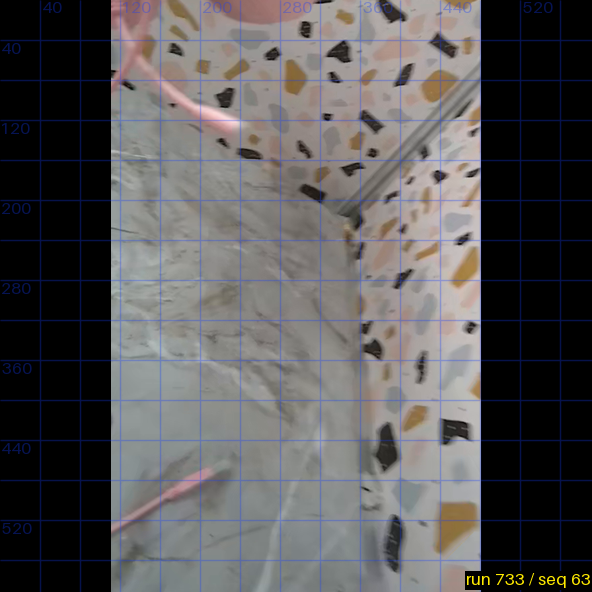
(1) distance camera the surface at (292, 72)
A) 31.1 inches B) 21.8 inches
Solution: A
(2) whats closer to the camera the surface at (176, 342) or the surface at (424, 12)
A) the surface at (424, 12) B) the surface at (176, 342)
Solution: B
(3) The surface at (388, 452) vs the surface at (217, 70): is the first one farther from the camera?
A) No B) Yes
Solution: A
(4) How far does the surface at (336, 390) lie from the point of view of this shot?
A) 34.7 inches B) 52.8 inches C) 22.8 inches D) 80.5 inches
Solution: C
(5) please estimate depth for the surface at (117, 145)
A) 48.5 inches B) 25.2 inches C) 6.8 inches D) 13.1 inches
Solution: B
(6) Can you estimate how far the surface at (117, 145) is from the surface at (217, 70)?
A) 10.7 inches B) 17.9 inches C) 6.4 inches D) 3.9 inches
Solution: A
